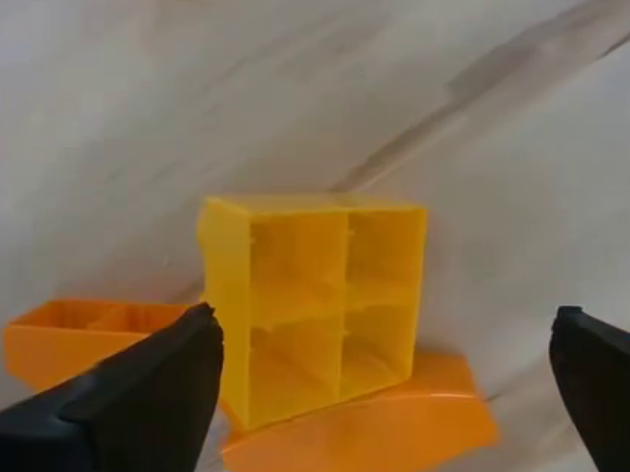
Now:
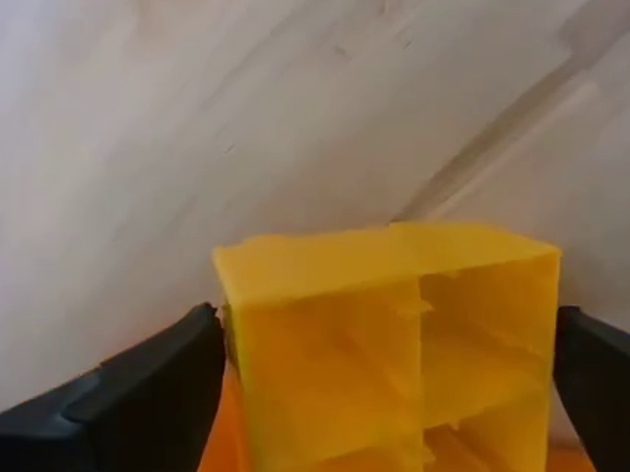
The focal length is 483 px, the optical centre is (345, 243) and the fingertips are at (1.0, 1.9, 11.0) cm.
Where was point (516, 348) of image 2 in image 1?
[397, 270]
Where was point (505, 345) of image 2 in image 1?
[390, 270]
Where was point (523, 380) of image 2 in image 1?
[402, 291]
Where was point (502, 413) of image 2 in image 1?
[391, 312]
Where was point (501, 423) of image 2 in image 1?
[390, 321]
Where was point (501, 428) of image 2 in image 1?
[390, 324]
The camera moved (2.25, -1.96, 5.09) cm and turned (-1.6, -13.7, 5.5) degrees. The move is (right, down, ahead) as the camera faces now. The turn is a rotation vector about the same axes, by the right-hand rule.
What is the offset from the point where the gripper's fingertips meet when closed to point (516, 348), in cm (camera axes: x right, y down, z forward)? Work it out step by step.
Match in image 1: (397, 270)
Lens distortion: small
With the camera's turn undone = (397, 270) rotated by (1.6, 13.7, -5.5) degrees = (521, 246)
Parallax in y = 246 - 348 = -102 px
Pixels from centre = 246 - 243 = 3 px
Depth = (focal length × move down - pixels from centre × move ahead) / parallax = (483 × (-1.96) - 3 × 5.09) / (-102) = (-946.68 - 15.27) / (-102) = -961.95 / (-102) = 9.4 cm
Right of the camera = (x - centre x) × depth / focal length = (516 - 345) × 9.4 / 483 = 3.3 cm
Down from the camera = (y - centre y) × depth / focal length = (348 - 243) × 9.4 / 483 = 2.0 cm
From the fingertips = (right, down, depth) - fingertips = (3.3, 2.0, 9.4) - (1.0, 1.9, 11.0) = (2.3, 0.1, -1.6) cm
Between the fingers? maybe
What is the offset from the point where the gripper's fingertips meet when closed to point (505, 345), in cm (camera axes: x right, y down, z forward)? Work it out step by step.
Match in image 1: (390, 270)
Lens distortion: small
With the camera's turn undone = (390, 270) rotated by (1.6, 13.7, -5.5) degrees = (513, 247)
Parallax in y = 247 - 345 = -98 px
Pixels from centre = 247 - 243 = 4 px
Depth = (focal length × move down - pixels from centre × move ahead) / parallax = (483 × (-1.96) - 4 × 5.09) / (-98) = (-946.68 - 20.36) / (-98) = -967.04 / (-98) = 9.9 cm
Right of the camera = (x - centre x) × depth / focal length = (505 - 345) × 9.9 / 483 = 3.3 cm
Down from the camera = (y - centre y) × depth / focal length = (345 - 243) × 9.9 / 483 = 2.1 cm
From the fingertips = (right, down, depth) - fingertips = (3.3, 2.1, 9.9) - (1.0, 1.9, 11.0) = (2.3, 0.2, -1.1) cm
Between the fingers? maybe
